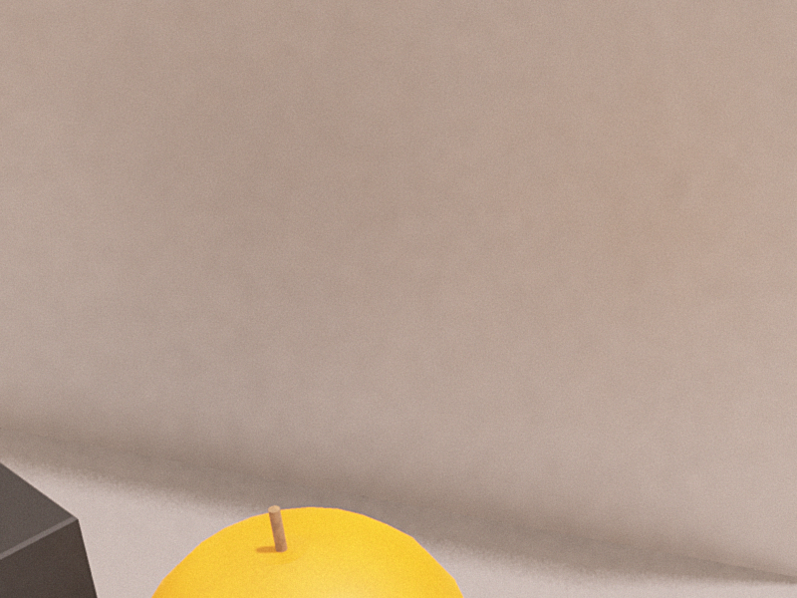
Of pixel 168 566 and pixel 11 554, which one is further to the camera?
pixel 168 566

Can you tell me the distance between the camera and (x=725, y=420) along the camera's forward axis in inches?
21.76

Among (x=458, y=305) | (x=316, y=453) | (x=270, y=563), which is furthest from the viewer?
(x=316, y=453)

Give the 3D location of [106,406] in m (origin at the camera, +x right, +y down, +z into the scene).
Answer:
(-0.084, 0.031, 0.655)

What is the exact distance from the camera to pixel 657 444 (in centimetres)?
56.6

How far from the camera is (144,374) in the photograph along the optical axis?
0.641 meters

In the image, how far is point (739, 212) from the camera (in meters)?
0.522

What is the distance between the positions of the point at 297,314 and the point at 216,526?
6.5 centimetres

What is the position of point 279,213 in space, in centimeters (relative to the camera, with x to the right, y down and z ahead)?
(-3.1, -2.2, 58.8)

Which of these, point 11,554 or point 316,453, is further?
point 316,453

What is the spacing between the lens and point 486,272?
0.565 meters

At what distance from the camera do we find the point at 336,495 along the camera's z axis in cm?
62.6

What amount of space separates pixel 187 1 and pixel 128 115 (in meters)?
0.042

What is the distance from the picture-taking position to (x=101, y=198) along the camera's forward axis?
0.615m

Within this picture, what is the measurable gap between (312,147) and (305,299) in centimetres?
4.7

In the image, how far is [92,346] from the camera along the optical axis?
0.646m

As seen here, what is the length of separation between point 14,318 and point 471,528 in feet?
0.494

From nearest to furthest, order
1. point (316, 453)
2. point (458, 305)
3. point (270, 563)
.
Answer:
point (270, 563) < point (458, 305) < point (316, 453)

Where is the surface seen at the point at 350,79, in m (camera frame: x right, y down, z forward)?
(-0.012, -0.054, 0.556)

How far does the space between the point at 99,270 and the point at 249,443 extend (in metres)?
0.064

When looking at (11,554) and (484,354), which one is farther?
(484,354)

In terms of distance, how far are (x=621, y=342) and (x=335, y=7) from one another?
0.107 metres

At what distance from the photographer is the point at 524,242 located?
0.555 metres
